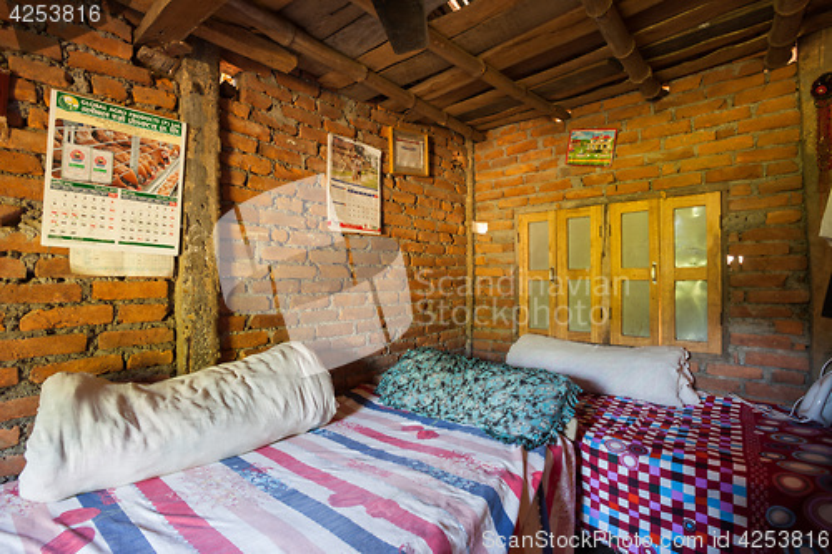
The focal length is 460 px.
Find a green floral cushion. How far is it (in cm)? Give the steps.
Position in the image: (481, 395)
Endpoints: (383, 376), (573, 413)
Size in pixels = sqrt((573 - 383)**2 + (413 - 376)**2) = 194 px
True size ~ 62.5 cm
Distance from the camera = focal length * true size / size in pixels = 460 * 62.5 / 194 = 148.2 cm
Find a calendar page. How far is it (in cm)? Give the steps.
Position in the image: (112, 177)
Endpoints: (72, 93), (148, 252)
Size in pixels = sqrt((148 - 72)**2 + (252 - 93)**2) = 176 px
True size ~ 48.9 cm
Distance from the camera = focal length * true size / size in pixels = 460 * 48.9 / 176 = 127.8 cm
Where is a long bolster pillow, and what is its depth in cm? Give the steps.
Position in the image: (170, 420)
Endpoints: (27, 456), (330, 383)
Size in pixels = sqrt((330 - 27)**2 + (456 - 383)**2) = 312 px
True size ~ 76.4 cm
Distance from the camera = focal length * true size / size in pixels = 460 * 76.4 / 312 = 112.6 cm
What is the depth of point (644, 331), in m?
2.01
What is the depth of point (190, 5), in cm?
116.5
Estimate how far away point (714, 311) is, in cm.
183.2
